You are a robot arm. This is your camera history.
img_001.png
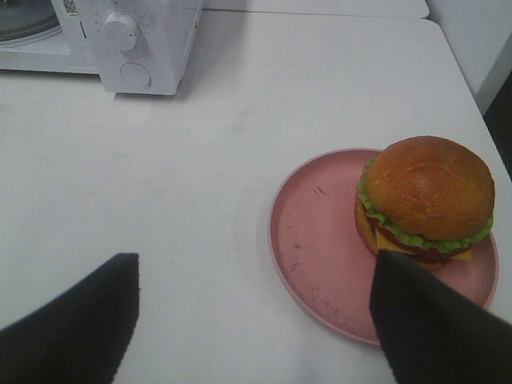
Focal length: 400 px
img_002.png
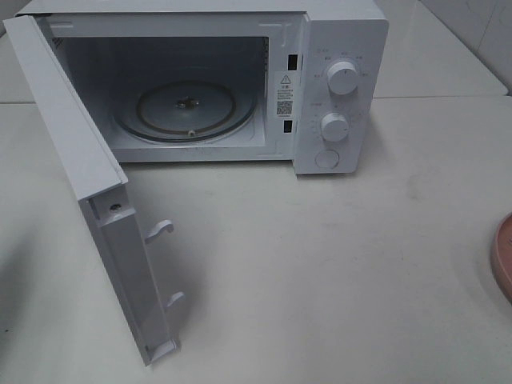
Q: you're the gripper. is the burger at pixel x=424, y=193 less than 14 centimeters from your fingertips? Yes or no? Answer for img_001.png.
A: No
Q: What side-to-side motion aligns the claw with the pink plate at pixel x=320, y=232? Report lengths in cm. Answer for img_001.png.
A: Right 6.9 centimeters
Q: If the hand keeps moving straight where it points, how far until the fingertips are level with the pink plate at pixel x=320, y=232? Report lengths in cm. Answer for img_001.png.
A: 24.8 centimeters
